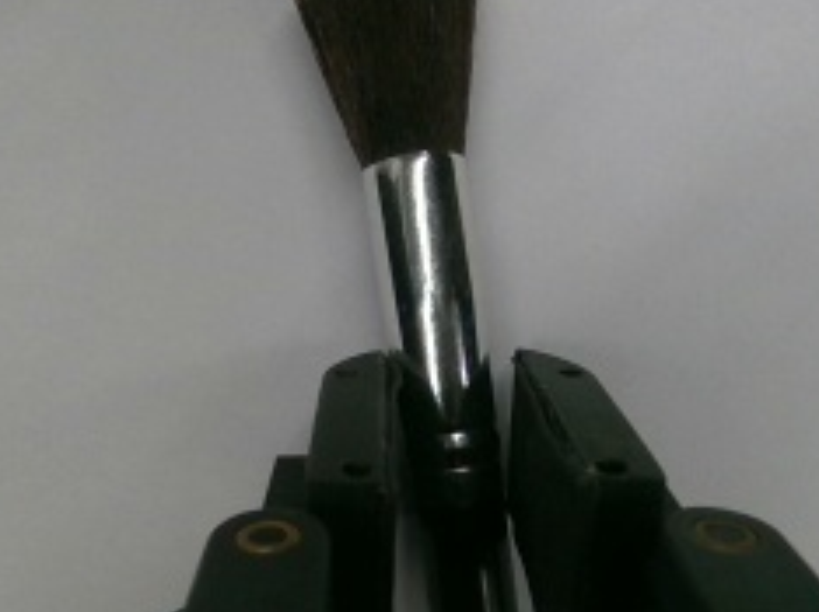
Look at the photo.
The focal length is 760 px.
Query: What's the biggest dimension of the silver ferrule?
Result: 3.0 centimeters
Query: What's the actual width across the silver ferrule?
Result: 1.0 centimeters
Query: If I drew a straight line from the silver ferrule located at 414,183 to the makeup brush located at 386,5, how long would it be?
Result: 2.1 centimeters
